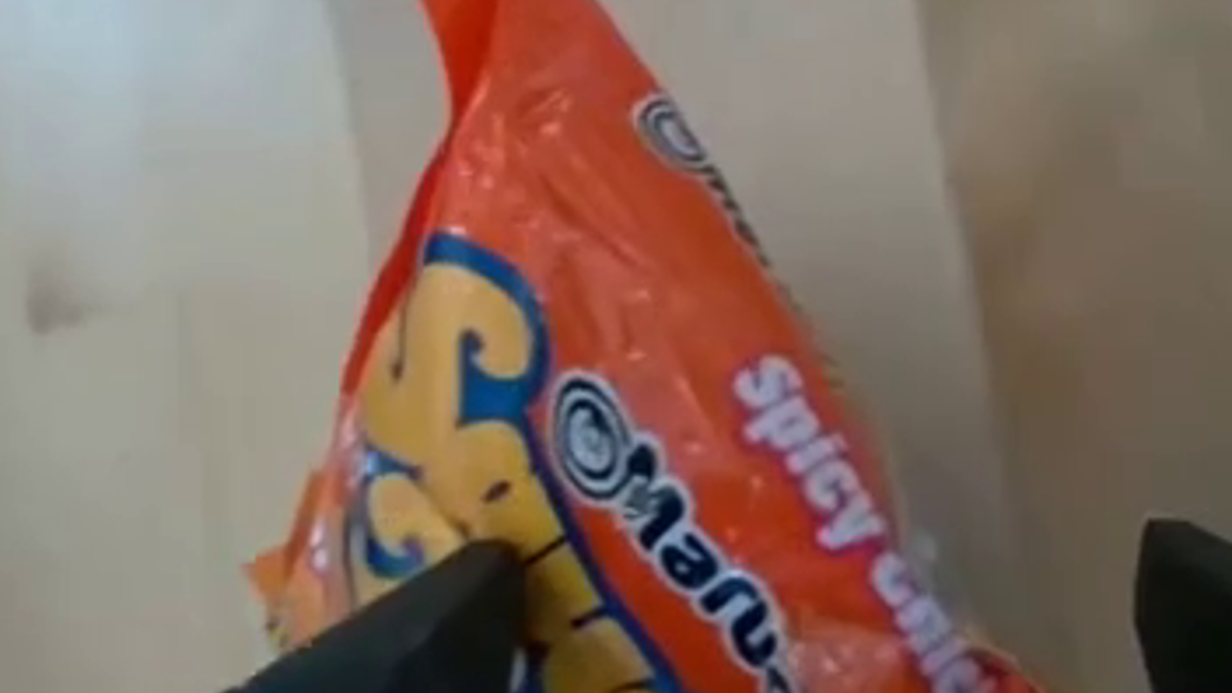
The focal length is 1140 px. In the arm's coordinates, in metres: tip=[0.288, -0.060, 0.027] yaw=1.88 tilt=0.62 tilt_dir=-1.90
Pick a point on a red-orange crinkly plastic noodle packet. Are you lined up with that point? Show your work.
Red-orange crinkly plastic noodle packet: pixel (740, 652)
Going straight down, the gripper lands at: (806, 594)
Error right in the image: about 0.002 m
Error up in the image: about -0.002 m
Image right, in the arm's axes = (cos(yaw), sin(yaw)) = (cos(1.88), sin(1.88)) = (-0.304, 0.953)
Image up, in the arm's axes = (-sin(yaw), cos(yaw)) = (-0.953, -0.304)
Move = error right * image right + error up * image up = 0.002 * (-0.304, 0.953) + (-0.002) * (-0.953, -0.304) = (0.001, 0.003) m
Goal = tip + move = (0.288, -0.060) + (0.001, 0.003) = (0.289, -0.057) m
Length of the move = sqrt(0.001^2 + 0.003^2) = 0.003 m
Lined up (within 0.02 m)? 0.003 < 0.02, so yes
